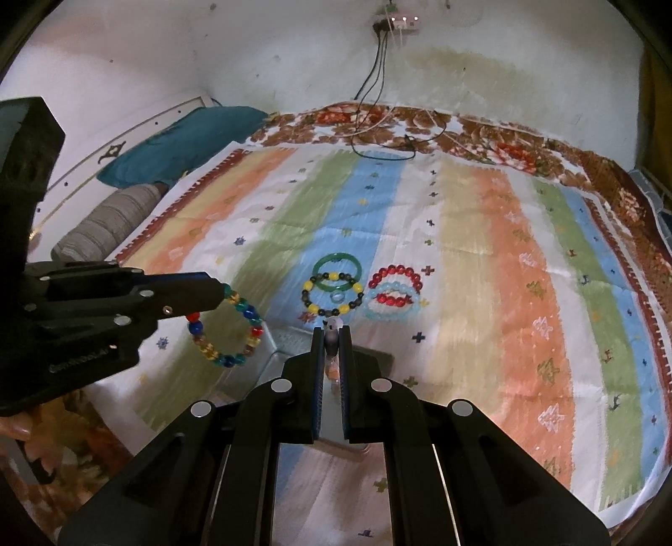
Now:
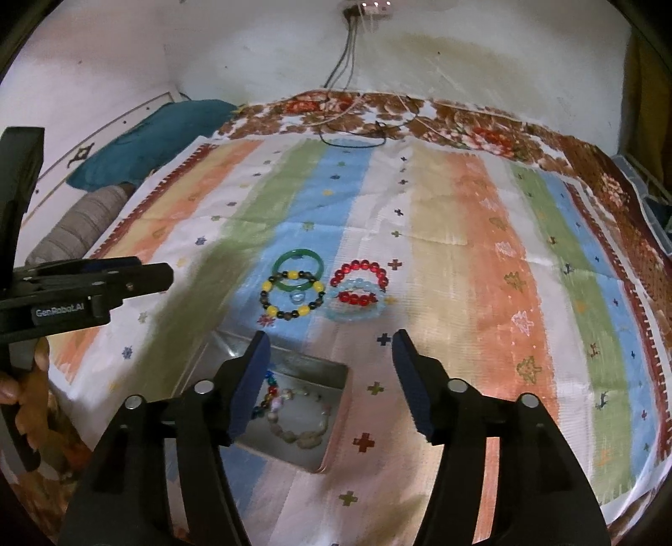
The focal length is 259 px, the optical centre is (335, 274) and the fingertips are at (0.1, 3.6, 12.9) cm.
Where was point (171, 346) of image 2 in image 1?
[209, 338]
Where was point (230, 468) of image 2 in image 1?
[281, 462]
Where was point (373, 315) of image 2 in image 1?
[409, 316]
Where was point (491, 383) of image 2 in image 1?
[514, 381]
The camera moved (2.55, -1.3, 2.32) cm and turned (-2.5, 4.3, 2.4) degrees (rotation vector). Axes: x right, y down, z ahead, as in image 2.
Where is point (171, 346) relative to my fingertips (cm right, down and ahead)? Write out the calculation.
Match in image 1: (209, 338)
Lens distortion: too large to triangulate
Estimated depth: about 27.5 cm
Right of the camera: about -21.1 cm
Down from the camera: about 9.2 cm
From the fingertips = (right, down, depth) - fingertips = (-21.1, 9.2, 27.5) - (0.1, 3.6, 12.9) = (-21.2, 5.6, 14.6) cm
Between the fingers? no
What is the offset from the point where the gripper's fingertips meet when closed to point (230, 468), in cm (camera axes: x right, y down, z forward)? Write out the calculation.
Match in image 1: (281, 462)
Lens distortion: too large to triangulate
Estimated depth: about 18.1 cm
Right of the camera: about -10.1 cm
Down from the camera: about 18.6 cm
From the fingertips = (right, down, depth) - fingertips = (-10.1, 18.6, 18.1) - (0.1, 3.6, 12.9) = (-10.2, 15.0, 5.2) cm
Between the fingers? no
